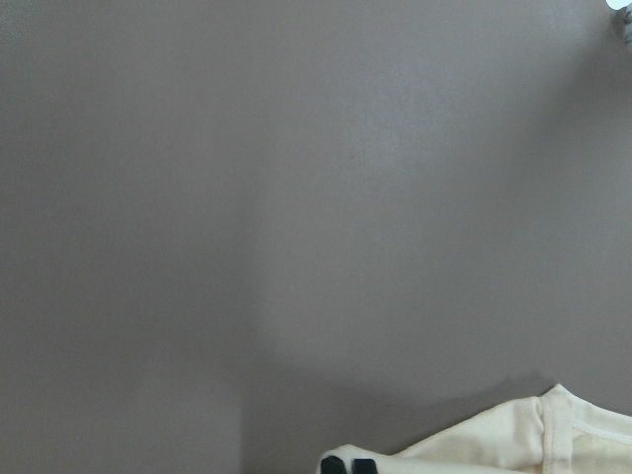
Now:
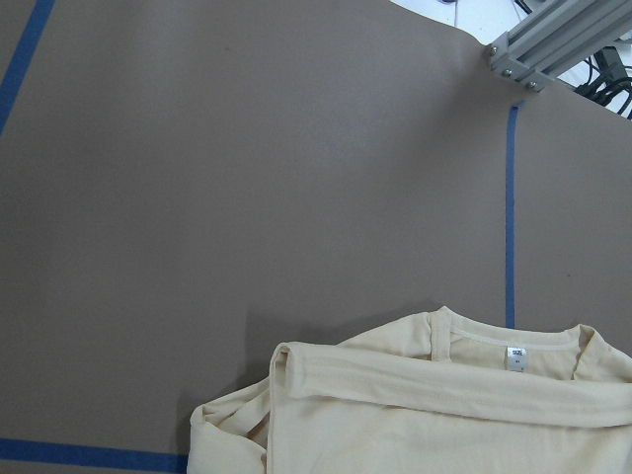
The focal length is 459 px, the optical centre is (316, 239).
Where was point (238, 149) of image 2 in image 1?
[264, 136]
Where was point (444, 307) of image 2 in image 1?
[560, 387]
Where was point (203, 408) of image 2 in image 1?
out of view
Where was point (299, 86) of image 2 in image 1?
[360, 47]
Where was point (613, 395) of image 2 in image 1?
out of view
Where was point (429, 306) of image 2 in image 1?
[536, 383]
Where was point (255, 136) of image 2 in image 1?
[290, 118]
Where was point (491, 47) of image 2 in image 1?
[626, 13]
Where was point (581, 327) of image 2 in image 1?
out of view
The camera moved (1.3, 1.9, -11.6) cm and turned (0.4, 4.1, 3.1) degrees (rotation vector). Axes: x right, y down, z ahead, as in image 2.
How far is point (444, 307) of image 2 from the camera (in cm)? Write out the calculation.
Same point in image 1: (560, 387)
Lens distortion: small
Without the rotation = (560, 387) rotated by (-0.4, -4.1, -3.1) degrees = (527, 373)
Parallax in x = 527 - 444 = 83 px
Pixels from centre = 527 - 316 = 211 px
Depth = (focal length × move right - pixels from centre × move ahead) / parallax = (459 × 1.3 - 211 × (-11.6)) / 83 = (596.7 - (-2447.6)) / 83 = 3044.3 / 83 = 36.7 cm
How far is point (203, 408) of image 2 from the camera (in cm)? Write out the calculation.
Same point in image 1: out of view, so can't triangulate
Depth by eye ≈ 27.9 cm
